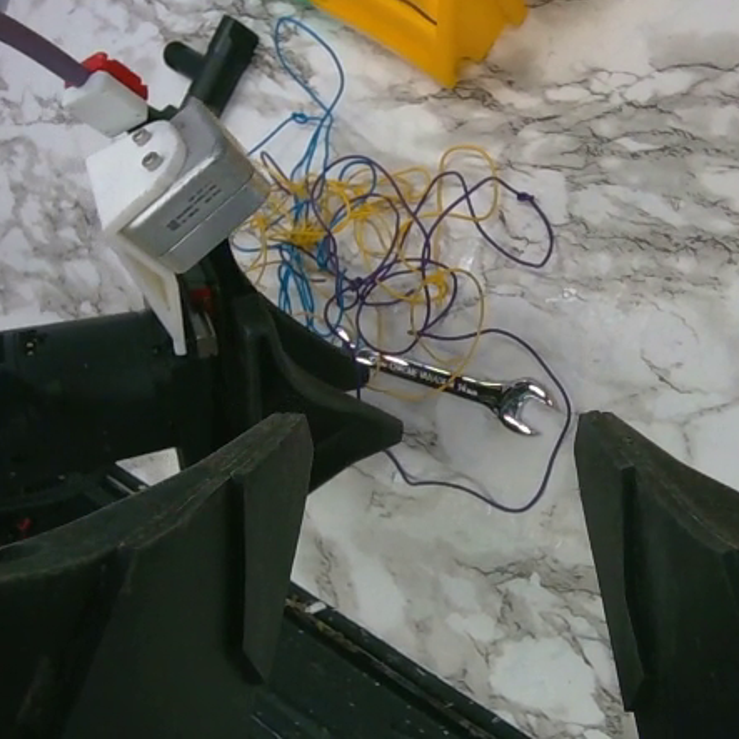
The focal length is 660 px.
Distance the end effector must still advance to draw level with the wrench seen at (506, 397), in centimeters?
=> Approx. 11.8 cm.
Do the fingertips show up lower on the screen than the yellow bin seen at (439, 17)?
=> Yes.
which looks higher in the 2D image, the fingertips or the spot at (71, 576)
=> The fingertips are higher in the 2D image.
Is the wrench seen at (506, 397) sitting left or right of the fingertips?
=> Right, I think.
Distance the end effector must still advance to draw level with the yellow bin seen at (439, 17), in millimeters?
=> It's 251 mm.
